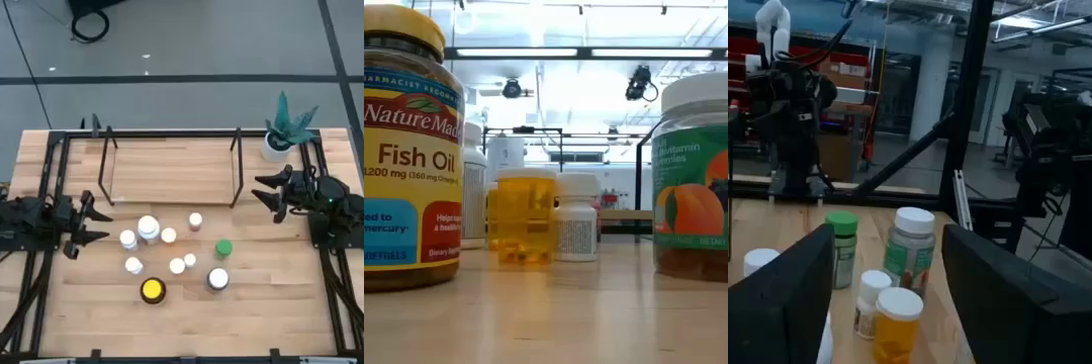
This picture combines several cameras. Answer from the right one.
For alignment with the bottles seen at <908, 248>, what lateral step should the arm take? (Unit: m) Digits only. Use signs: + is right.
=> +0.041
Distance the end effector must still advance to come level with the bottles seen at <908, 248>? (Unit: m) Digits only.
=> 0.244
